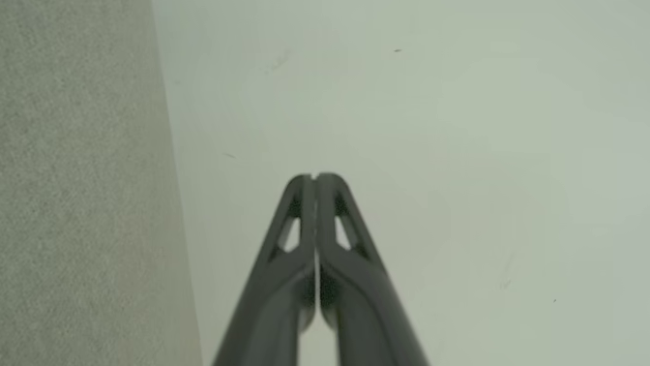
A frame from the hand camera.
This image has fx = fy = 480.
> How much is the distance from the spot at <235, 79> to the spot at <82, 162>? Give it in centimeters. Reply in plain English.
It's about 47.5 centimetres.
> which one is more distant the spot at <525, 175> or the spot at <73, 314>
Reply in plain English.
The spot at <525, 175> is farther.
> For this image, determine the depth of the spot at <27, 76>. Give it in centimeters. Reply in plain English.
I'd estimate 16.2 centimetres.
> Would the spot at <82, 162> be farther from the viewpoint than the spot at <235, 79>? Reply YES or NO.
NO
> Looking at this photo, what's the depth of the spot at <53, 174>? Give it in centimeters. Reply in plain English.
About 19.6 centimetres from the camera.
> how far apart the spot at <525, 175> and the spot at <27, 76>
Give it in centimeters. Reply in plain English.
~70.6 centimetres
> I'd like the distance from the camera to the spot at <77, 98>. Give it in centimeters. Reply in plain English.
19.9 centimetres.
